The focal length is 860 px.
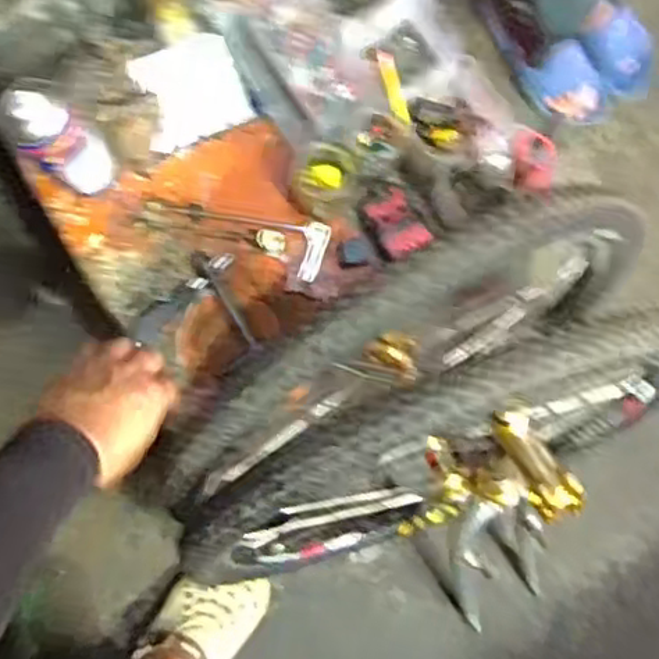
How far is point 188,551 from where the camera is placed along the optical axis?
962mm

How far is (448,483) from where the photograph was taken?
1.06 meters

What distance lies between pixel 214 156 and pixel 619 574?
934 mm

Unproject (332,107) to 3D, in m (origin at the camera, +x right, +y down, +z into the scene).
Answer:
(0.003, -0.246, 0.933)

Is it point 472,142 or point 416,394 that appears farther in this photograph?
point 472,142

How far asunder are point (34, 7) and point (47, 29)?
6.6 centimetres

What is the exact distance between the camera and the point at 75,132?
75.9 centimetres

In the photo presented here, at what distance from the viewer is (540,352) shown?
788 mm

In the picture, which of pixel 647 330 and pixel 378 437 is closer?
pixel 378 437

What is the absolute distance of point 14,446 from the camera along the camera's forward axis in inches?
24.16

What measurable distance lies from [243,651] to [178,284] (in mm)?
694

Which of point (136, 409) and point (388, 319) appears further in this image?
point (388, 319)

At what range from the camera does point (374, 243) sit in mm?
912

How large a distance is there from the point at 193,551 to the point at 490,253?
0.45 metres

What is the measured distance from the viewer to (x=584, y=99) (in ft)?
4.70

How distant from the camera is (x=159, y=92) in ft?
3.03

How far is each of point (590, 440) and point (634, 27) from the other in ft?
2.31

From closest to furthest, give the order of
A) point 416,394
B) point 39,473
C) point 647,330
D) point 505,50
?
point 39,473, point 416,394, point 647,330, point 505,50

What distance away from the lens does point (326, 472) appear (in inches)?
30.61

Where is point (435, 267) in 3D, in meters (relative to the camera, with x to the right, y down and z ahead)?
(0.094, -0.058, 0.783)

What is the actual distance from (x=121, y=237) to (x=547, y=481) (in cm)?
49.9

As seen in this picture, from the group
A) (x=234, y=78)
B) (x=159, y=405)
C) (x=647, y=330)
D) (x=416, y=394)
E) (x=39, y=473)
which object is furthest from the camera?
(x=234, y=78)

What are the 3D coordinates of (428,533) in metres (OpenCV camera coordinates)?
(0.147, 0.304, 1.357)
